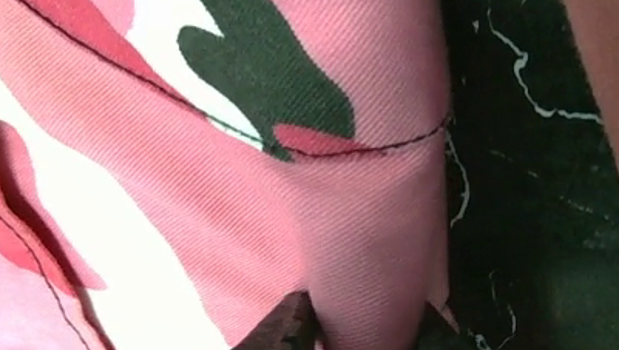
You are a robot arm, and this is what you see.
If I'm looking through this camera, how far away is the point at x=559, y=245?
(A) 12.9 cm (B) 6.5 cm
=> A
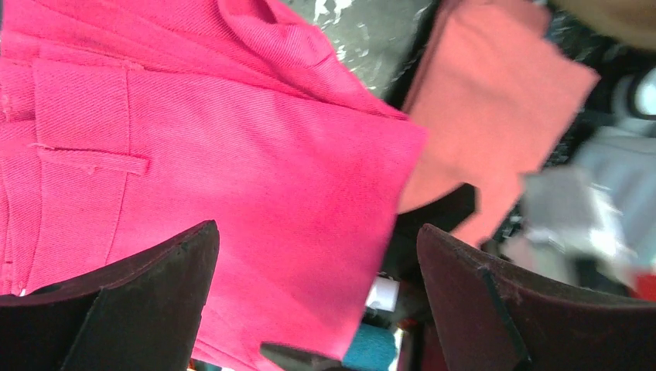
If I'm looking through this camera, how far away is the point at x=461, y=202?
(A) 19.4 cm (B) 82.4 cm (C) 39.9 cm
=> A
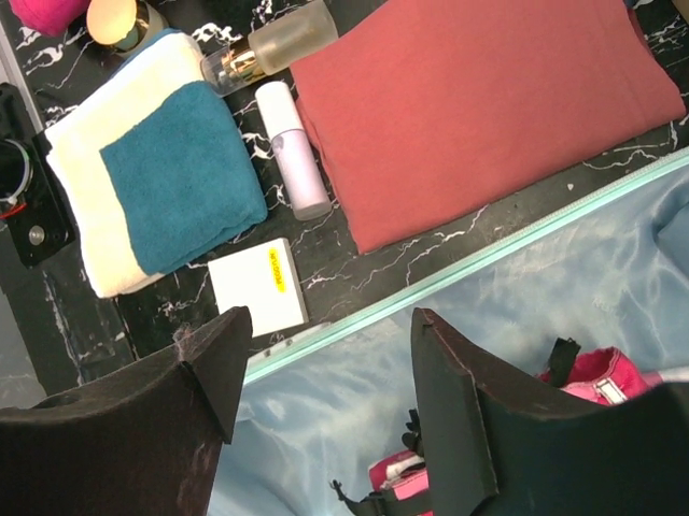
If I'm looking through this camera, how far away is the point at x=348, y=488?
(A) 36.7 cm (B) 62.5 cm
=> A
